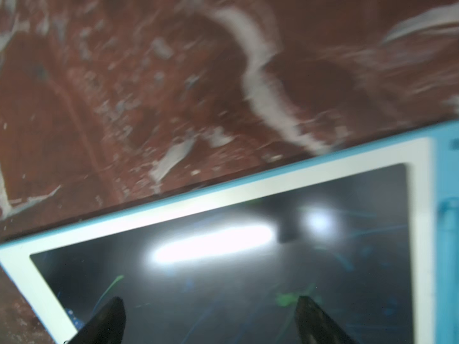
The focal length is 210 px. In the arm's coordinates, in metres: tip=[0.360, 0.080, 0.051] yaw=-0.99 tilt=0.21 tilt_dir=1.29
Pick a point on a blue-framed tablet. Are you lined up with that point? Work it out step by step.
Blue-framed tablet: pixel (348, 227)
Going straight down, the gripper lands at: (219, 252)
Offset right in the image ≈ 0.071 m
Offset up in the image ≈ 0.022 m
Image right, in the arm's axes = (cos(yaw), sin(yaw)) = (cos(-0.99), sin(-0.99)) = (0.549, -0.836)
Image up, in the arm's axes = (-sin(yaw), cos(yaw)) = (0.836, 0.549)
Move = offset right × image right + offset up × image up = 0.071 × (0.549, -0.836) + 0.022 × (0.836, 0.549) = (0.057, -0.047) m
Target = tip + move = (0.360, 0.080) + (0.057, -0.047) = (0.417, 0.033) m
Distance to move = √(0.057² + (-0.047)²) = 0.074 m
Lined up (within 0.02 m)? 0.074 ≥ 0.02, so no
